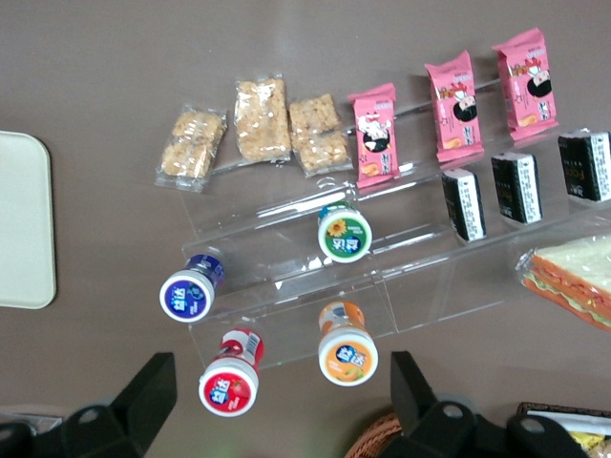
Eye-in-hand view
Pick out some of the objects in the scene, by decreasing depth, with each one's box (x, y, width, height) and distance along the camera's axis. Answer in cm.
- brown wicker basket: [345, 413, 57, 45], 58.5 cm
- white plastic tray: [0, 131, 55, 178], 55.8 cm
- clear acrylic shelf: [182, 81, 428, 286], 54.7 cm
- pink snack package: [348, 83, 51, 105], 45.3 cm
- pink snack package: [425, 51, 58, 111], 44.7 cm
- pink snack package: [493, 29, 65, 111], 44.2 cm
- wrapped sandwich: [522, 234, 89, 97], 35.3 cm
- red and white bottle: [199, 328, 65, 89], 34.7 cm
- orange and white bottle: [319, 301, 59, 85], 34.1 cm

